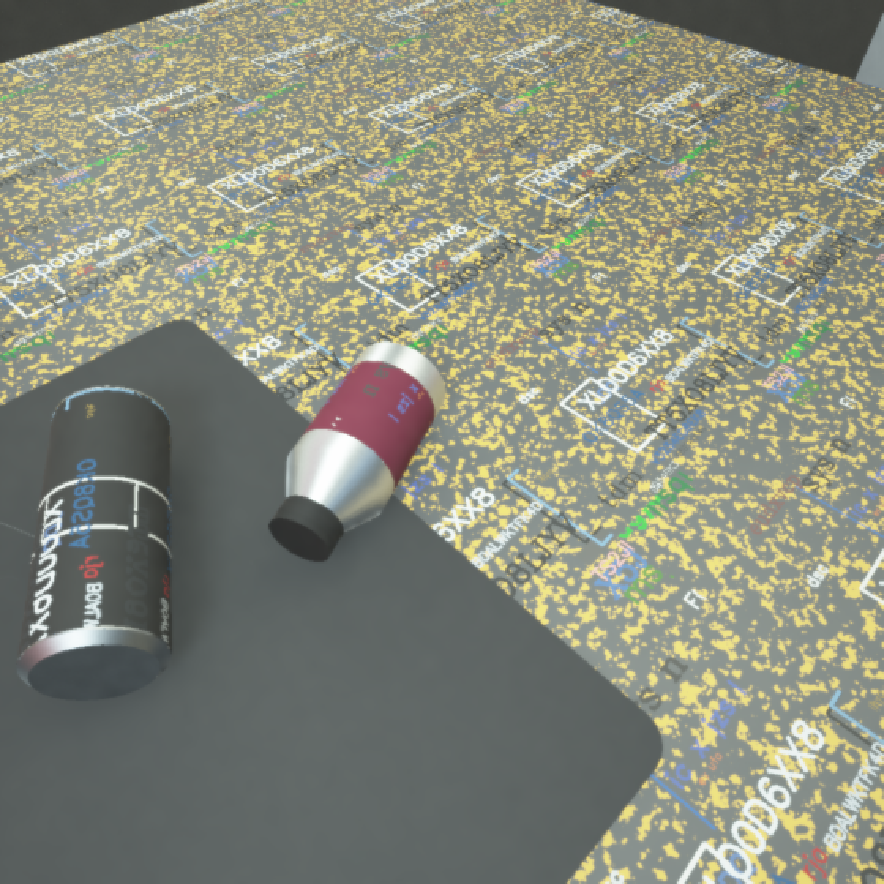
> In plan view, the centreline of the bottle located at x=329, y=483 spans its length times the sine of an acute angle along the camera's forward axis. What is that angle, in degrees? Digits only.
68
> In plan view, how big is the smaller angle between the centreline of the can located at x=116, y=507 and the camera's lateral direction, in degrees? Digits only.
76
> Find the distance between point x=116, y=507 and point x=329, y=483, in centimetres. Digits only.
8.6
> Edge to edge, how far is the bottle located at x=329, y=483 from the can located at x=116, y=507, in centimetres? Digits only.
4.2
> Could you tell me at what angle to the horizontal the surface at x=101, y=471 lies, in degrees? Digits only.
14
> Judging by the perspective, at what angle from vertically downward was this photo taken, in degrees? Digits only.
41
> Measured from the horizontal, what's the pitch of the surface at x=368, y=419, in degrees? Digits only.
17
